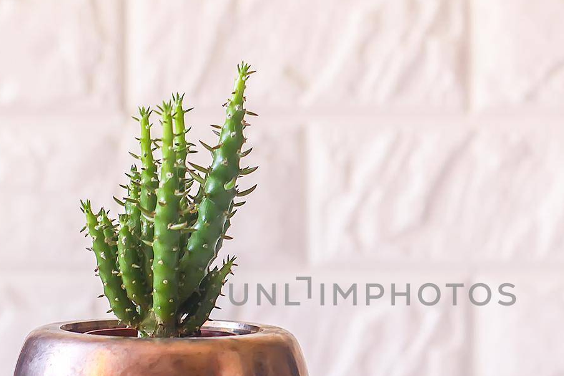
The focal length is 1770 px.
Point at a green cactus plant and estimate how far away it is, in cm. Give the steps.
Pixel: (172, 222)
Edge pixels: (138, 332), (240, 65)
Span in pixels = √((240 − 138)² + (332 − 65)²) = 286 px
Physical span ≈ 9.2 cm
Depth = focal length × physical span / span in pixels = 1770 × 9.2 / 286 = 56.9 cm
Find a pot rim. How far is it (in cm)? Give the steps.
Pixel: (212, 325)
Edge pixels: (34, 331), (290, 333)
Span in pixels = √((290 − 34)² + (333 − 331)²) = 256 px
Physical span ≈ 8.5 cm
Depth = focal length × physical span / span in pixels = 1770 × 8.5 / 256 = 58.8 cm
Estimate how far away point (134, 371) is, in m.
0.544
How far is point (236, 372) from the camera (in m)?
0.551
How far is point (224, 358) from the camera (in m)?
0.550
